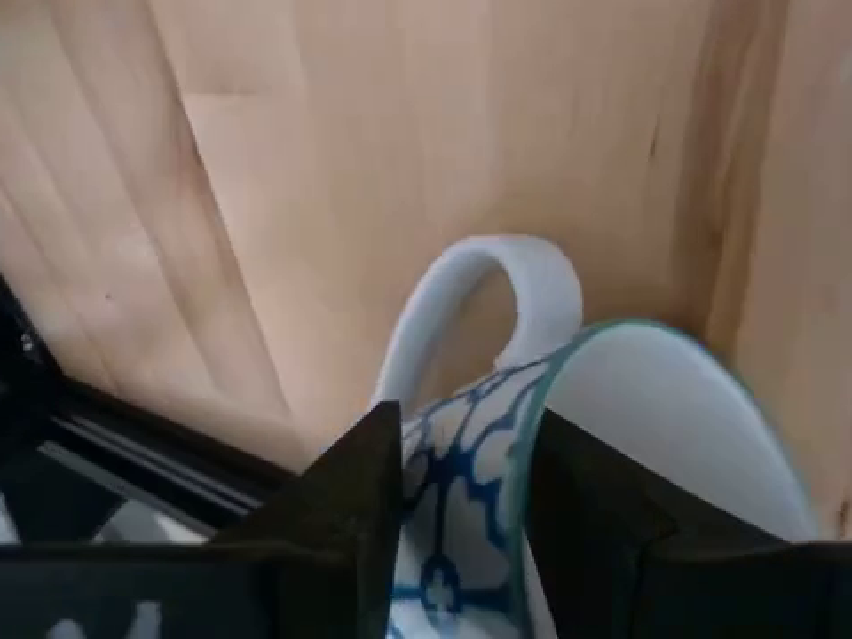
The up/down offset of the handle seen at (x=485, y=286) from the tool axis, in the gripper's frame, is 0.5 inches up.
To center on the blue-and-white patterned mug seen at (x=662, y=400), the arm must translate right.
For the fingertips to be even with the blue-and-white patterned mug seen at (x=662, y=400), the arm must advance 0.4 inches.
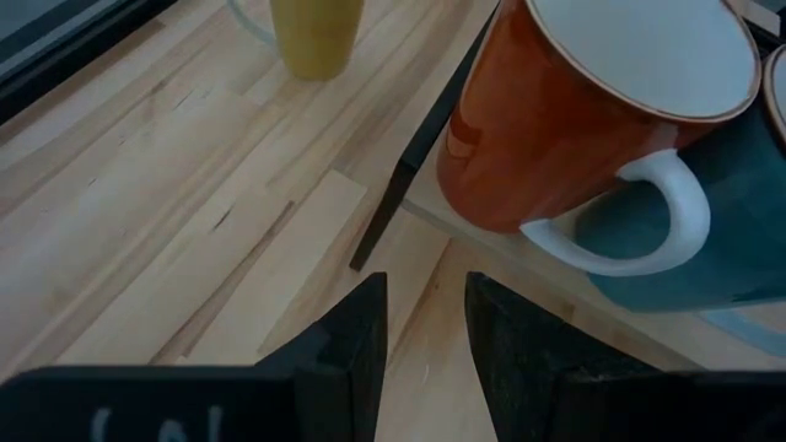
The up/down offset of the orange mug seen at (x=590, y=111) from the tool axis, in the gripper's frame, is 1.8 inches up.
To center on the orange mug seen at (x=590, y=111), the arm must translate right.
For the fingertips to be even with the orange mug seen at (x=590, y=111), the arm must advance 1.2 inches.
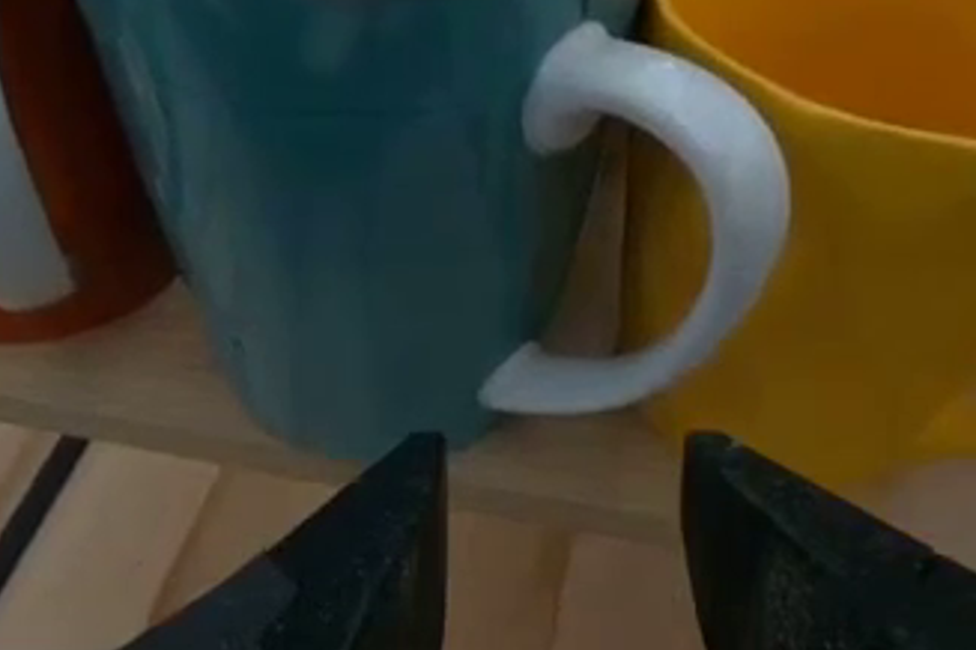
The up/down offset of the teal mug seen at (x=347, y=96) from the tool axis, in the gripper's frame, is 1.5 inches up.
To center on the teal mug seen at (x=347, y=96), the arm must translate left.
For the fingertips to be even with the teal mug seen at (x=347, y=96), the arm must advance 1.4 inches.
